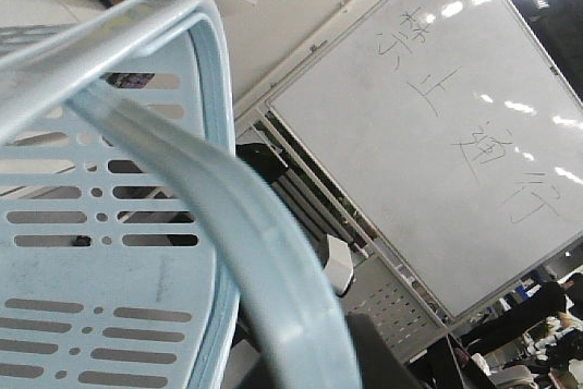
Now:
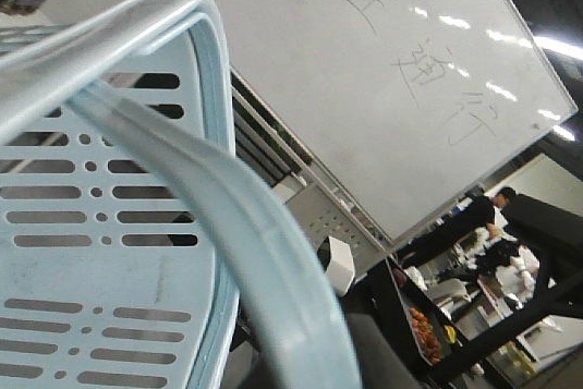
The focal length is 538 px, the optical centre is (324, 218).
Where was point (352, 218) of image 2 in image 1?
[413, 292]
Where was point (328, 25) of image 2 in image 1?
[392, 108]
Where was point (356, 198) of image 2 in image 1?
[418, 273]
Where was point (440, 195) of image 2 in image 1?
[503, 273]
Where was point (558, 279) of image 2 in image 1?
out of view
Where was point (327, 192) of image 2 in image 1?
[388, 264]
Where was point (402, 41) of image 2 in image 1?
[463, 123]
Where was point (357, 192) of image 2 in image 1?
[419, 266]
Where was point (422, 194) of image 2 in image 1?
[483, 271]
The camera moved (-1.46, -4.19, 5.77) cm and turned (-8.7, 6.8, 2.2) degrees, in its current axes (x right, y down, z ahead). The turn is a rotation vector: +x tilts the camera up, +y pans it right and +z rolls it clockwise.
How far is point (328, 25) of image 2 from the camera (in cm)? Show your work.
Same point in image 1: (392, 108)
Lens distortion: small
Corrected for the turn = (392, 108) rotated by (8.7, -6.8, -2.2) degrees = (323, 19)
Parallax in y = 19 − 25 = -6 px, too small to triangulate
Estimated depth ≈ 179.1 cm
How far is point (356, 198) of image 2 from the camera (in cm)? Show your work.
Same point in image 1: (418, 273)
Lens distortion: small
Corrected for the turn = (418, 273) rotated by (8.7, -6.8, -2.2) degrees = (353, 188)
Parallax in y = 188 − 198 = -10 px
Pixels from centre = 188 − 218 = -30 px
Depth = (focal length × move down − pixels from centre × move ahead) ÷ parallax = (538 × (-4.19) − (-30) × 5.77) ÷ (-10) = (-2254.22 − (-173.1)) ÷ (-10) = -2081.12 ÷ (-10) = 208.1 cm
